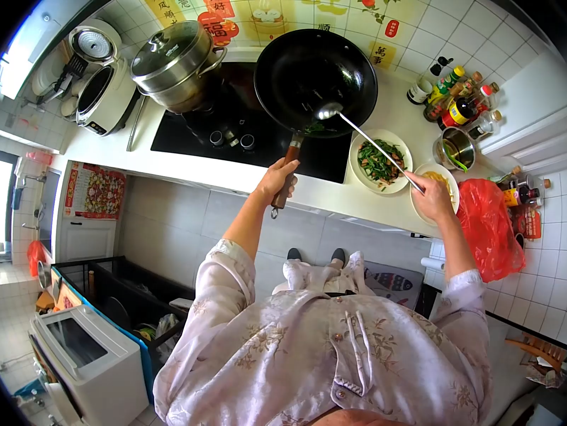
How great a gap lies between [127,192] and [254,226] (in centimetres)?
185.8

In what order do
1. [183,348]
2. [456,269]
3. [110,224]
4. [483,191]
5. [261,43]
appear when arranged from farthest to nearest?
[110,224] → [261,43] → [483,191] → [456,269] → [183,348]

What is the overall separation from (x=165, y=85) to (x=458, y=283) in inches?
33.87

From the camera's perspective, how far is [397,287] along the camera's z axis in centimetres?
126.5

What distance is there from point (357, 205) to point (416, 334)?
0.46 m

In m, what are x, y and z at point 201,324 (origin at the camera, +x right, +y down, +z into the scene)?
(-0.119, 0.157, 0.267)

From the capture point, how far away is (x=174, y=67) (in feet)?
1.53

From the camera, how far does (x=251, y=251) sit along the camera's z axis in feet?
1.43

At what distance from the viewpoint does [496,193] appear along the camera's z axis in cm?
43.9

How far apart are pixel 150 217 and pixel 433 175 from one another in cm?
190.4

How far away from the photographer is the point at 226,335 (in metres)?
0.24

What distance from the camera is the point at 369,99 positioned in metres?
0.52

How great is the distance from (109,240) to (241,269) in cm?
171.7

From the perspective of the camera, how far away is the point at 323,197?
25.42 inches

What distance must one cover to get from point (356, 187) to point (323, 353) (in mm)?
498

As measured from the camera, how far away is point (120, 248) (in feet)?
5.31

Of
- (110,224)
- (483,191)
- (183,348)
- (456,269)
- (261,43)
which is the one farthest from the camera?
(110,224)

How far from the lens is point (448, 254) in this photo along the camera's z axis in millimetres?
335

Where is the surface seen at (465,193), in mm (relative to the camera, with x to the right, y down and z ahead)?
(607, -72, 539)

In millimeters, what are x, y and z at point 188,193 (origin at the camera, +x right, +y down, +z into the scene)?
(-693, -145, 1487)

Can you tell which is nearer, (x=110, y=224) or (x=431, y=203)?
(x=431, y=203)

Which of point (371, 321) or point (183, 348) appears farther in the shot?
point (371, 321)

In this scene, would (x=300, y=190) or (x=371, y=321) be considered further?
(x=300, y=190)
